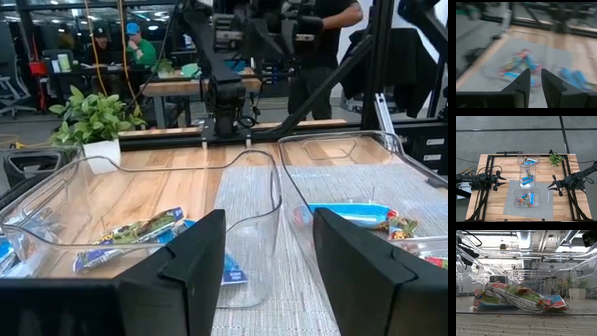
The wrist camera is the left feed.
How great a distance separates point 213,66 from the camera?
0.695 meters

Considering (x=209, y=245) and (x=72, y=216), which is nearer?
(x=209, y=245)

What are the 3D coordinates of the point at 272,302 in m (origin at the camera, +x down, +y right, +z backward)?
(0.136, 0.049, -0.300)

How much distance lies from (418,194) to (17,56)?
514.4cm

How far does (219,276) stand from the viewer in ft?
0.304

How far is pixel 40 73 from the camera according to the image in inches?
154.74

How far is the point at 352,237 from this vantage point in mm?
78

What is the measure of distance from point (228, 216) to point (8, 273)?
0.270 metres

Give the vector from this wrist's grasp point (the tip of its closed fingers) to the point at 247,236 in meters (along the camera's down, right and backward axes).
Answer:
(0.072, 0.015, -0.295)

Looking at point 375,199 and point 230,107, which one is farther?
point 230,107

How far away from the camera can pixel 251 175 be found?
0.584 metres

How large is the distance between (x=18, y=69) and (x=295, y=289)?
5.155m

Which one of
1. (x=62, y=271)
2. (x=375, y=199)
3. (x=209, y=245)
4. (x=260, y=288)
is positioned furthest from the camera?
(x=375, y=199)

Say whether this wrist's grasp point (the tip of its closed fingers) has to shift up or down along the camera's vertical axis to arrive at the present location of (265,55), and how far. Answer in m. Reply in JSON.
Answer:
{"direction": "up", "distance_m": 0.196}

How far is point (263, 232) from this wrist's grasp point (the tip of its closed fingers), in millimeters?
310

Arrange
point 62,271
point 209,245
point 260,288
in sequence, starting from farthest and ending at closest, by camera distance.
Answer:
point 62,271 > point 260,288 > point 209,245

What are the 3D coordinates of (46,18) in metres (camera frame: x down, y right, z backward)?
(-1.888, -2.246, -3.975)

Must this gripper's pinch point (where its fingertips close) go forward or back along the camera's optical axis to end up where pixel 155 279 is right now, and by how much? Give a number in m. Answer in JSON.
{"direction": "back", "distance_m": 0.048}

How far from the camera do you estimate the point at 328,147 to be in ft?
2.281

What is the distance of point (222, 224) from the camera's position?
94mm

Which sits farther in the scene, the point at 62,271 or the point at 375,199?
the point at 375,199

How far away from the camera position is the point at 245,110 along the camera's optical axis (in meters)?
0.891

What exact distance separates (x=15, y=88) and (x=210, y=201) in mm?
5042

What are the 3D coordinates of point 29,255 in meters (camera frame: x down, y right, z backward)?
(0.105, -0.234, -0.377)

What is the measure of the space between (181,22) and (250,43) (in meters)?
0.374

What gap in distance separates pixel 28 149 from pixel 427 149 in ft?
3.150

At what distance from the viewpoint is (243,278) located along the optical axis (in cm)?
32.4
